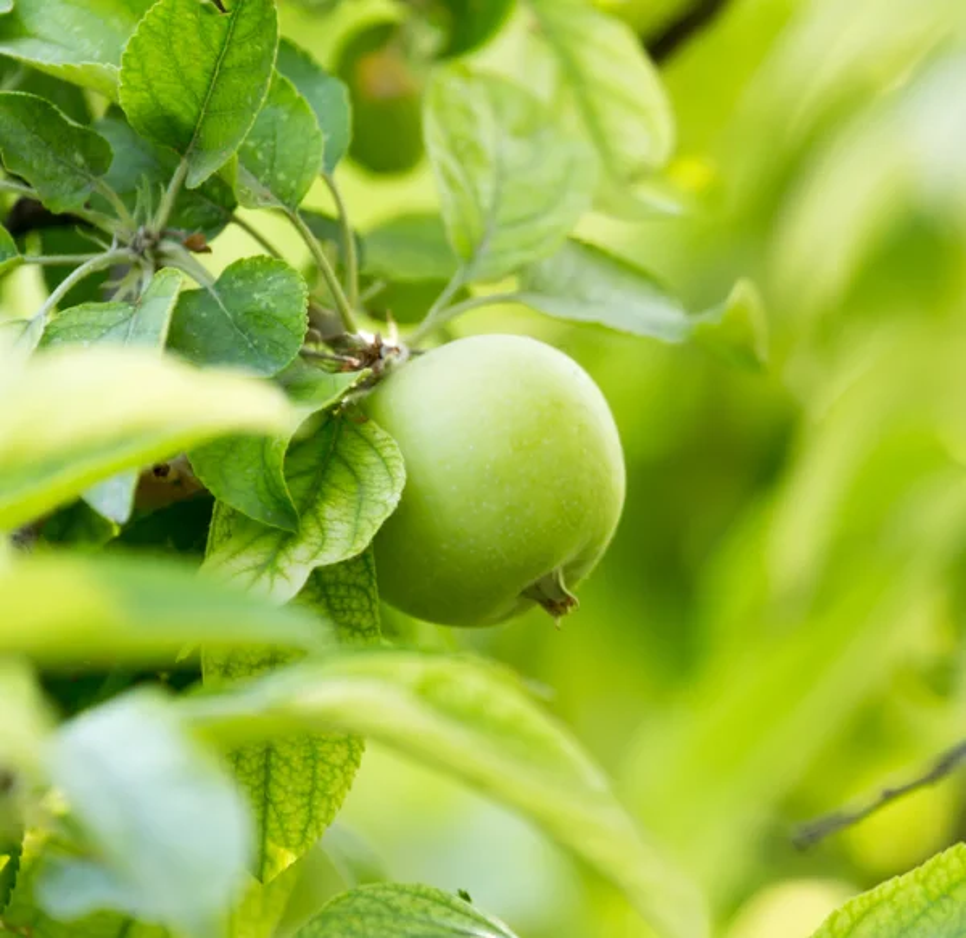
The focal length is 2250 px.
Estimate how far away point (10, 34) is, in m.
0.48
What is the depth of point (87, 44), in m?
0.48
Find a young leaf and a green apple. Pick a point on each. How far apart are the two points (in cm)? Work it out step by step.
Young leaf: at (313, 758), depth ≈ 45.4 cm
Green apple: at (496, 480), depth ≈ 46.3 cm
Difference in the image plane ≈ 6.7 cm
Depth difference = 46.3 - 45.4 = 0.9 cm
Total distance = √(difference in the image plane² + depth difference²) = √(6.7² + 0.9²) = 6.8 cm
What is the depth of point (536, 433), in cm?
46.7
